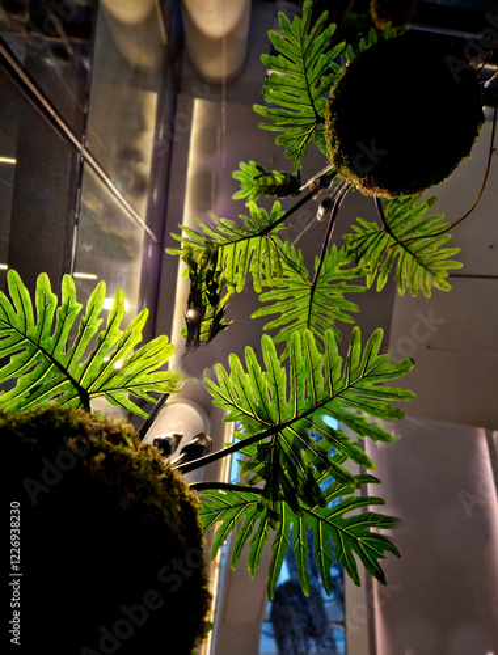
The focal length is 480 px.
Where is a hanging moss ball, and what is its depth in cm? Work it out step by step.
Location: (404, 115)
Edges: (353, 184), (455, 46)
Span in pixels = √((455 - 353)² + (184 - 46)²) = 172 px
True span ≈ 20.2 cm
Depth = focal length × true span / span in pixels = 480 × 20.2 / 172 = 56.4 cm
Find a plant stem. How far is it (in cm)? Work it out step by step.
Location: (229, 449)
Edges: (180, 470), (292, 419)
Span in pixels = √((292 - 180)² + (470 - 419)²) = 123 px
True span ≈ 16.0 cm
Depth = focal length × true span / span in pixels = 480 × 16.0 / 123 = 62.4 cm
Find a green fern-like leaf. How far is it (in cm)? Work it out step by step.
Location: (307, 409)
Edges: (244, 453), (406, 359)
Span in pixels = √((406 - 244)² + (453 - 359)²) = 187 px
True span ≈ 26.7 cm
Depth = focal length × true span / span in pixels = 480 × 26.7 / 187 = 68.5 cm
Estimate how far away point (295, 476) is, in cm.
64.6
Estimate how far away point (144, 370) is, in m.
0.697
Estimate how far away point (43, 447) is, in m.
0.451
